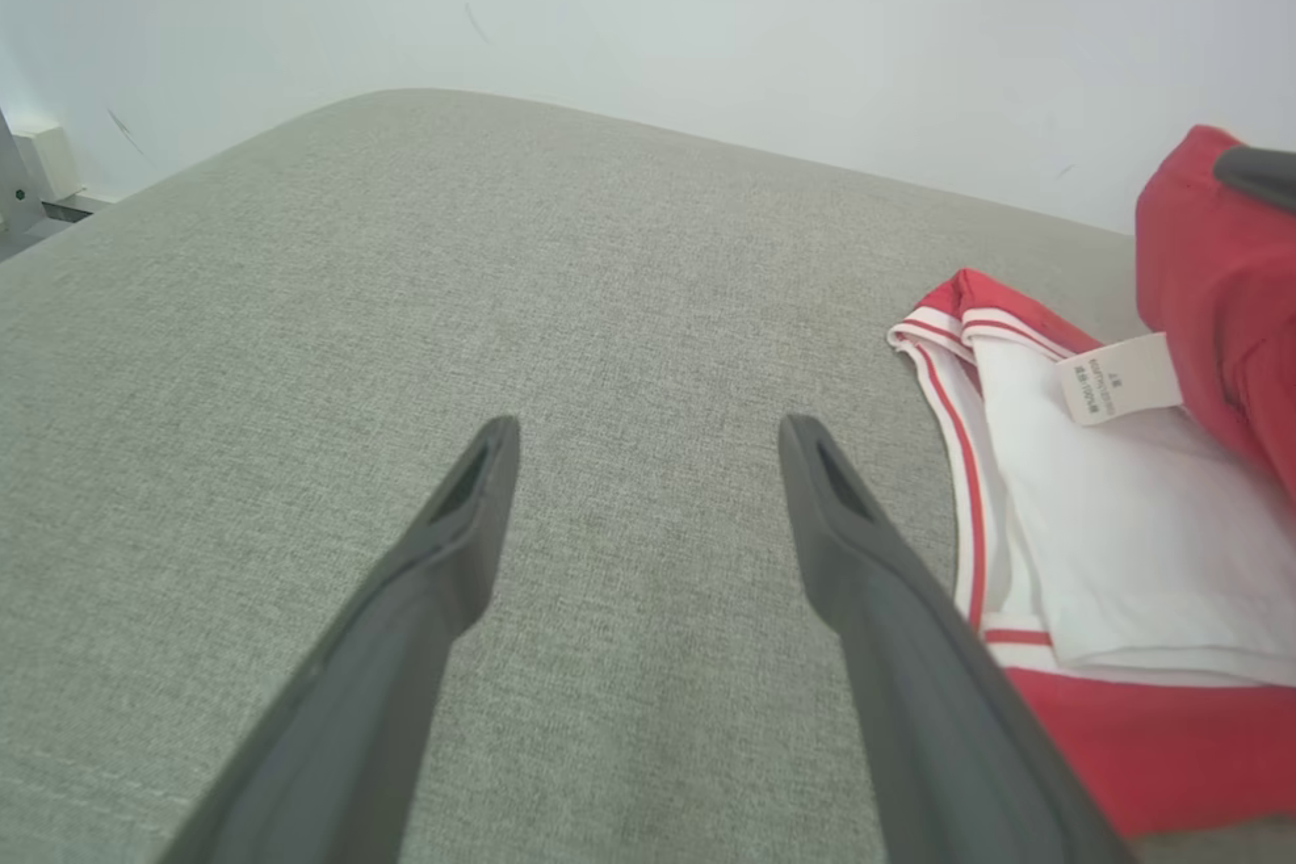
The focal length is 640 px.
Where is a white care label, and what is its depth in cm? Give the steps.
Pixel: (1116, 380)
Endpoints: (1109, 346), (1126, 412)
Size in pixels = sqrt((1126 - 1109)^2 + (412 - 346)^2) = 68 px
Physical size ≈ 2.2 cm
Distance = focal length * physical size / size in pixels = 640 * 2.2 / 68 = 20.7 cm
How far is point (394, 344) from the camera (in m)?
0.233
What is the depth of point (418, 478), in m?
0.196
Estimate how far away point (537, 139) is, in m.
0.396
